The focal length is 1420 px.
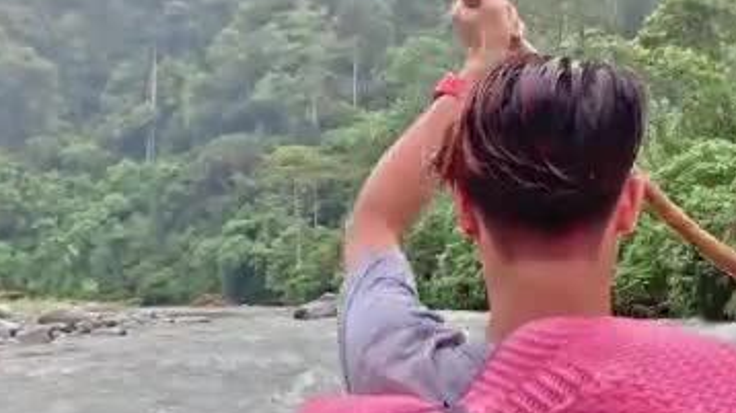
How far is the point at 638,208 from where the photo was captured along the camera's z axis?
0.64 meters

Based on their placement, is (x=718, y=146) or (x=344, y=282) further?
(x=718, y=146)

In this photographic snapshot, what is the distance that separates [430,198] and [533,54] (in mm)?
246

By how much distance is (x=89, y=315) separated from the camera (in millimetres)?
11876

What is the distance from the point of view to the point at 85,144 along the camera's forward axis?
27.1 metres

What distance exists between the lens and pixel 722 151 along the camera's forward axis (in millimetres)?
8731

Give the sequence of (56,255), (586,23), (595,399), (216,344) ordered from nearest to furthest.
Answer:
(595,399) < (216,344) < (586,23) < (56,255)

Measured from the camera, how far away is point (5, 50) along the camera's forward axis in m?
28.7

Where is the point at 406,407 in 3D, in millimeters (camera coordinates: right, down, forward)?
(10, 55, 393)

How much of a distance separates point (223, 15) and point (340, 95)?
7527mm

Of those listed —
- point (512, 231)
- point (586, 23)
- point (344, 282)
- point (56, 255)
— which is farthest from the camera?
point (56, 255)

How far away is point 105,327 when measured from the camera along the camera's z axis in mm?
10443

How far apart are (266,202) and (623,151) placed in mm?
20591

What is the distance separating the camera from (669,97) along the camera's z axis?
34.0 ft

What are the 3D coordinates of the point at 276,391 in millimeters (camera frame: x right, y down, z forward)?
(-337, 681, 5236)

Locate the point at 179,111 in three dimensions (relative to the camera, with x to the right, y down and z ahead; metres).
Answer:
(-3.64, -1.83, 27.35)

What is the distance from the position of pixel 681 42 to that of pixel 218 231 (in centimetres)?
1187

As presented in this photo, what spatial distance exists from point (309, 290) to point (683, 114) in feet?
28.5

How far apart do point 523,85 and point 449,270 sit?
10.5 m

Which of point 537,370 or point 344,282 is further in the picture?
point 344,282

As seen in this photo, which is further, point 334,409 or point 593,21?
point 593,21

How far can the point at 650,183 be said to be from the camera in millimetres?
733

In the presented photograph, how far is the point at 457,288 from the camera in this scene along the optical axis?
424 inches
